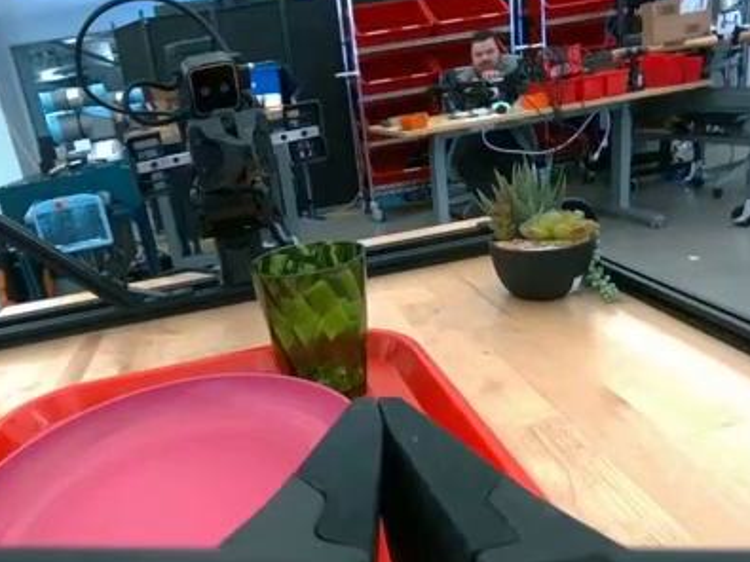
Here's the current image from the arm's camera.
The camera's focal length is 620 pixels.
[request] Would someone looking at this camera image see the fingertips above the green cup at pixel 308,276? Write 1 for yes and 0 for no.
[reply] 0.
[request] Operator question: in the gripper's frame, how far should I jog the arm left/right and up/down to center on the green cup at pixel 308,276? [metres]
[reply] Left by 0.015 metres; down by 0.070 metres.
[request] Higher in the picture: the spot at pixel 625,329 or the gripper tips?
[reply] The spot at pixel 625,329.
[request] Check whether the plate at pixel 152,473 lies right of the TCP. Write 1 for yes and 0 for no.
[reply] 0
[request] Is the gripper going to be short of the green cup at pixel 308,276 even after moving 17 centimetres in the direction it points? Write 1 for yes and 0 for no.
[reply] 1
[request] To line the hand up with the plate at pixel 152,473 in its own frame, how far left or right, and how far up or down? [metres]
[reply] Left by 0.118 metres; down by 0.186 metres.
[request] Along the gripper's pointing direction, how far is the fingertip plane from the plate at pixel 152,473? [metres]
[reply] 0.251 metres.
